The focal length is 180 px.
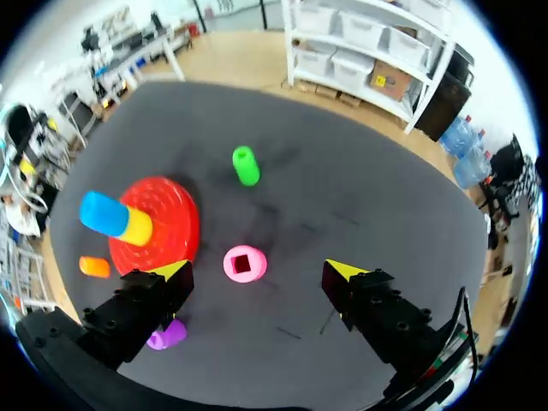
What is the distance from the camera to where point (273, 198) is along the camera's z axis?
0.770 feet

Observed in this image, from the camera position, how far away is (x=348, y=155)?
24.6 centimetres

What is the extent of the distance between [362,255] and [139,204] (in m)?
0.32

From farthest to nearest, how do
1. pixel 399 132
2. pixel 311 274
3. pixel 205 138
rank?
pixel 399 132 > pixel 205 138 > pixel 311 274

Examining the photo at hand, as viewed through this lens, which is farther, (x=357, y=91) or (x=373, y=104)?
(x=373, y=104)

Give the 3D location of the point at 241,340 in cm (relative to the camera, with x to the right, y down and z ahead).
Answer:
(-2.8, 17.1, 17.1)

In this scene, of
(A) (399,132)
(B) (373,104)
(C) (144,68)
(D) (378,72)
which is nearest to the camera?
(D) (378,72)

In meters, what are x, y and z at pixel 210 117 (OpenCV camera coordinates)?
(-0.102, -0.157, 0.309)

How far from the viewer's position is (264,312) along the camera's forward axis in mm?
184

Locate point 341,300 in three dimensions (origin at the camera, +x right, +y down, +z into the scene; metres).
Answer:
(0.044, 0.057, 0.085)

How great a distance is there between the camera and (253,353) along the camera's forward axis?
0.16m

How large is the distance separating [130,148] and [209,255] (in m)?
0.31

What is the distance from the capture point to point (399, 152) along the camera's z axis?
0.24m

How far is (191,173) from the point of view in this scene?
0.871 ft

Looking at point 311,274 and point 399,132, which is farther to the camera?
point 399,132

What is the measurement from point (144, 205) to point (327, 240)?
0.855ft

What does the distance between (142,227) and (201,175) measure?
4.62 inches

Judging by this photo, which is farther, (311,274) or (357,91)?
(357,91)

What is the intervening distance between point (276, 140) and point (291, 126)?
1.55 inches

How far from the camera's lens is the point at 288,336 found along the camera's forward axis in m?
0.17

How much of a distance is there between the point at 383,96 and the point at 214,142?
58.88 inches

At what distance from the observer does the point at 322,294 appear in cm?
18.4

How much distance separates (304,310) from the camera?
180 mm
